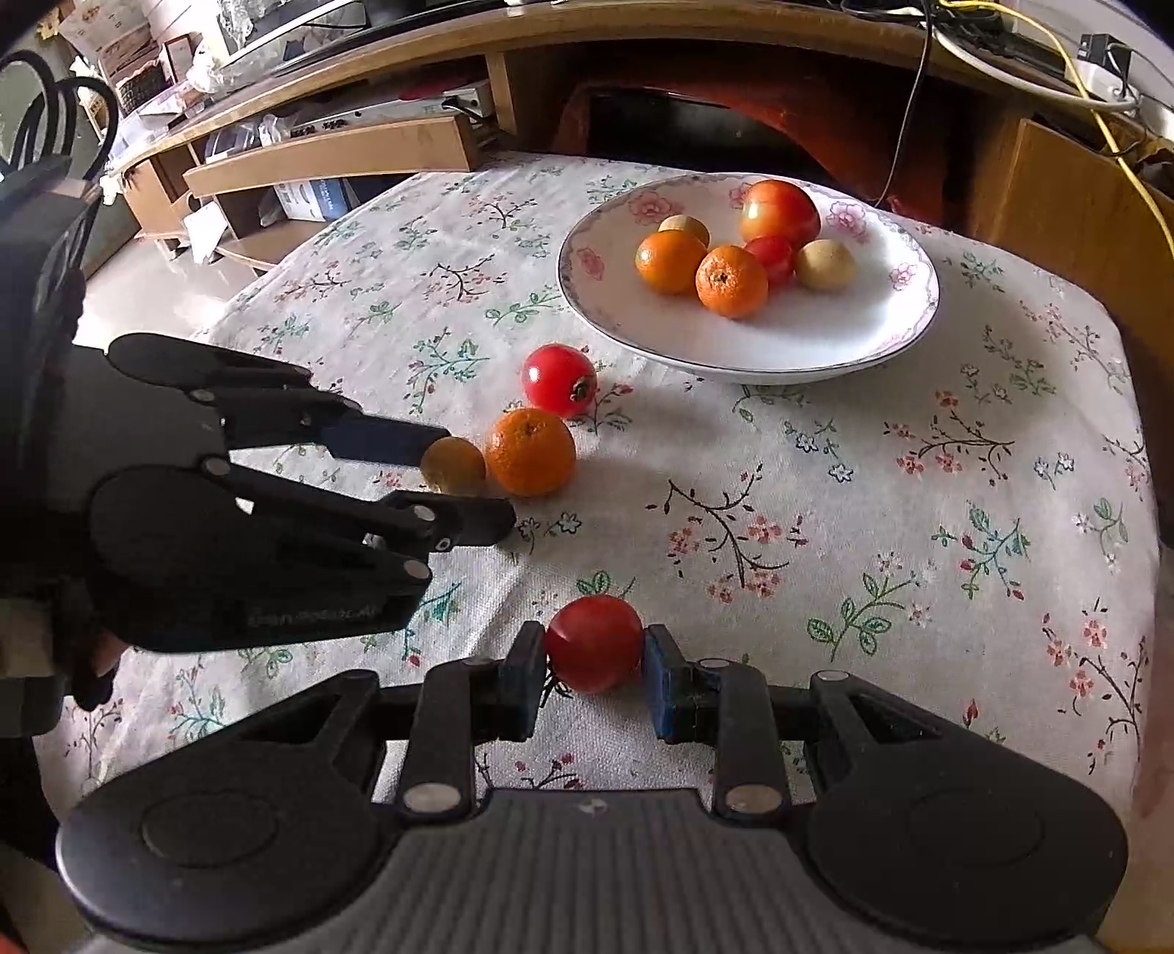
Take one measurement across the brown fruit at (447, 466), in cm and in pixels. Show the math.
True size ≈ 2.4 cm
Edges: (420, 466), (486, 466)
Size in pixels = 486 − 420 = 66 px
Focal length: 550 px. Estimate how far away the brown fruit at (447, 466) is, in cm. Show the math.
Distance = focal length × true size ÷ size in pixels = 550 × 2.4 ÷ 66 = 20.0 cm
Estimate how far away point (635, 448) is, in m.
0.210
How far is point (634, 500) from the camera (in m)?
0.197
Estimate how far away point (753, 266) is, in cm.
21.3
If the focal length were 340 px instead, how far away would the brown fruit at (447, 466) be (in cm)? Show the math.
Distance = focal length × true size ÷ size in pixels = 340 × 2.4 ÷ 66 = 12.4 cm
